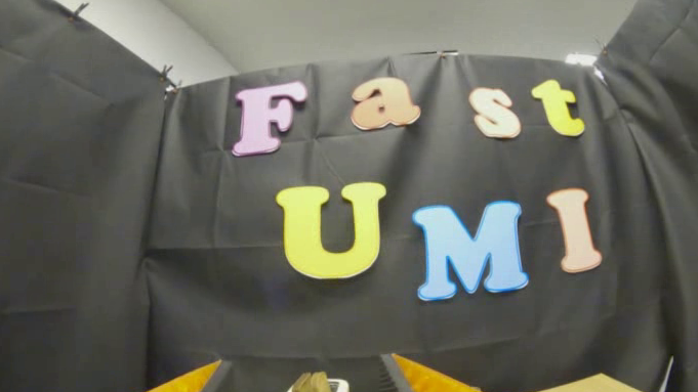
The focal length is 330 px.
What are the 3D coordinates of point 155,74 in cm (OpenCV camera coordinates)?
(-89.1, -68.7, 126.3)

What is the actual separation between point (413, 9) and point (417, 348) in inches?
105.13

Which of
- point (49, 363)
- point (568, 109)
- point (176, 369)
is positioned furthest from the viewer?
point (568, 109)

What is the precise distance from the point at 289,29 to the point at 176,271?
2.59 metres

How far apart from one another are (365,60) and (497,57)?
1.878 feet

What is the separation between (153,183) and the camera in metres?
1.17

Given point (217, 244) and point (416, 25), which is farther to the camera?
point (416, 25)

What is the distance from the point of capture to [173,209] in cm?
111.3

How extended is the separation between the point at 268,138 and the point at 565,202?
3.552ft

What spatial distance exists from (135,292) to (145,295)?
2.05 inches

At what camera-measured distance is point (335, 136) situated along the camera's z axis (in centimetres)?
113.1

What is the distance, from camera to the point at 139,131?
113.3 centimetres

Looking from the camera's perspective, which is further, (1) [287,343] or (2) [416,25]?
(2) [416,25]

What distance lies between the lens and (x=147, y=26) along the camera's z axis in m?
1.84

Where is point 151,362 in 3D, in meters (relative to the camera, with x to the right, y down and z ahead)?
(-0.687, 0.674, 0.863)

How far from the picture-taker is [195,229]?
1066 mm

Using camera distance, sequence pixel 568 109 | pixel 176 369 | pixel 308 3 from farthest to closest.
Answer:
pixel 308 3 → pixel 568 109 → pixel 176 369

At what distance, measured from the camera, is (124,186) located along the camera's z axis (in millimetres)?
1009

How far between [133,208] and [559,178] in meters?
1.53

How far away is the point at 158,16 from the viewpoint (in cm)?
197.0

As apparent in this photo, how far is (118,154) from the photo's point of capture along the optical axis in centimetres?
99.5

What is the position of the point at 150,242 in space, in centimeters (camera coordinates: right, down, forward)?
(-75.2, 19.2, 106.8)
